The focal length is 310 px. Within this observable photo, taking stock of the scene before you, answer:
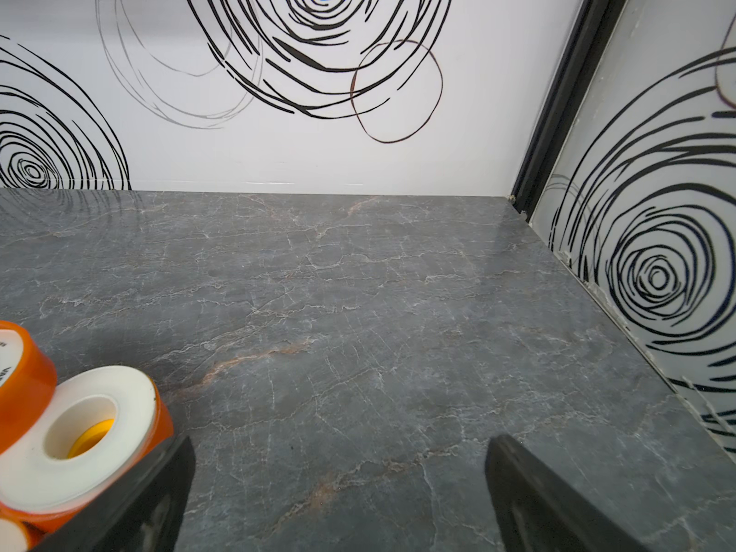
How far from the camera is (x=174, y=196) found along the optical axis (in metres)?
0.421

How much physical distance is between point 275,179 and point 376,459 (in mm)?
394

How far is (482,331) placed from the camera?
0.277 metres

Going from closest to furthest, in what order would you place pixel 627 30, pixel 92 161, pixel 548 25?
pixel 627 30
pixel 548 25
pixel 92 161

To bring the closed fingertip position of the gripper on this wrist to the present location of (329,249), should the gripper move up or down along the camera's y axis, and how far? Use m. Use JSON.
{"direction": "up", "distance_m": 0.079}

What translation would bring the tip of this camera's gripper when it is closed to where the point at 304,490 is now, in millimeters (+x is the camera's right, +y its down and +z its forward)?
(-28, 64, 80)

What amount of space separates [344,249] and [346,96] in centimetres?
20.8

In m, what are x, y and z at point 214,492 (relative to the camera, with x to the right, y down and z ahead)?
(-0.088, 0.115, 0.168)

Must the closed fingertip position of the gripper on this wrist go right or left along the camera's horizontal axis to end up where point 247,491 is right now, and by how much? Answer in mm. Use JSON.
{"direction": "left", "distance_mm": 61}

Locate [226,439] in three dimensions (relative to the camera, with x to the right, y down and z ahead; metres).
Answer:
(-0.091, 0.097, 0.190)

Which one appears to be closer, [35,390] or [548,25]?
[35,390]

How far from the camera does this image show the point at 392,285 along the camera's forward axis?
31.3cm

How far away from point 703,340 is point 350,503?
0.320 metres

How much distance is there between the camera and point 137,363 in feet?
0.731

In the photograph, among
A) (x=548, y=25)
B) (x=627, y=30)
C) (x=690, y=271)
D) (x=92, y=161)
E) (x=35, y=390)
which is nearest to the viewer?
(x=35, y=390)

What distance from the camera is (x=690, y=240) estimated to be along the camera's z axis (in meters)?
0.299

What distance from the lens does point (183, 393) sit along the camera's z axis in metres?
0.209

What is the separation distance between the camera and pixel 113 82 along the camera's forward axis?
38.0 cm

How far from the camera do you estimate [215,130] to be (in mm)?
422

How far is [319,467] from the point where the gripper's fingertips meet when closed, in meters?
0.109

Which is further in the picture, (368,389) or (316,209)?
(316,209)

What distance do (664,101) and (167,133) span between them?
0.579 metres

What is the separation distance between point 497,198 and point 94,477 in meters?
0.506

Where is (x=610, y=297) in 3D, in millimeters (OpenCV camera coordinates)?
(270, 23, 376)

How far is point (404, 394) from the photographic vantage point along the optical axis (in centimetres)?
22.6

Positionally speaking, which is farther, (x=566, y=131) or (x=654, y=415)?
(x=566, y=131)

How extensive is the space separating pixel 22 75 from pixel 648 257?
0.771 meters
